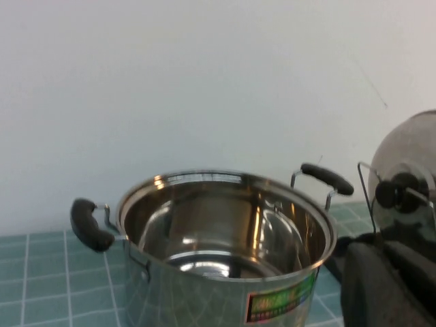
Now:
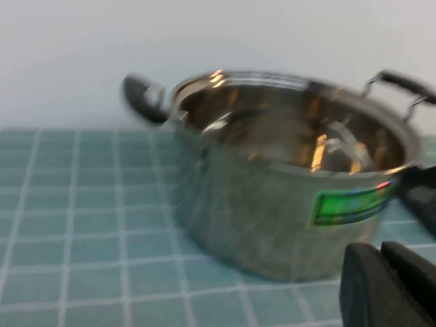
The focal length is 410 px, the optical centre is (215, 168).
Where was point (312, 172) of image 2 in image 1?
[240, 278]
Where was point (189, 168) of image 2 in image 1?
[134, 277]
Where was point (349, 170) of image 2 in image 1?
[285, 253]
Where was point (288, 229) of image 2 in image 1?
out of view
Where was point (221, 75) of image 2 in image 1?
[163, 179]
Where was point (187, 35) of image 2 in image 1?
[129, 138]
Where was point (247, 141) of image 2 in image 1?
[192, 232]
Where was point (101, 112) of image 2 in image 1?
[52, 214]
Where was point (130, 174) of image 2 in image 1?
[81, 277]
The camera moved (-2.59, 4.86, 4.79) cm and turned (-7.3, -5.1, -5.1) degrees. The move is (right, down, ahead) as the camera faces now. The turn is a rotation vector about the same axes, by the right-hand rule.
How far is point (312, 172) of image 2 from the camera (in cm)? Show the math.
Same point in image 1: (240, 278)
Lens distortion: small
With the camera's turn undone = (240, 278) rotated by (7.3, 5.1, 5.1) degrees = (268, 228)
Shift in y = 228 − 172 = 56 px
Pixels from centre = 228 − 168 = 60 px
Depth = (focal length × move down − pixels from centre × move ahead) ÷ shift = (410 × 4.86 − 60 × 4.79) ÷ 56 = (1992.6 − 287.4) ÷ 56 = 1705.2 ÷ 56 = 30.4 cm
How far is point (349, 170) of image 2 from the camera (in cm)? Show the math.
Same point in image 1: (285, 253)
Lens distortion: small
With the camera's turn undone = (285, 253) rotated by (7.3, 5.1, 5.1) degrees = (316, 208)
Shift in y = 208 − 170 = 38 px
Pixels from centre = 208 − 168 = 40 px
Depth = (focal length × move down − pixels from centre × move ahead) ÷ shift = (410 × 4.86 − 40 × 4.79) ÷ 38 = (1992.6 − 191.6) ÷ 38 = 1801 ÷ 38 = 47.4 cm
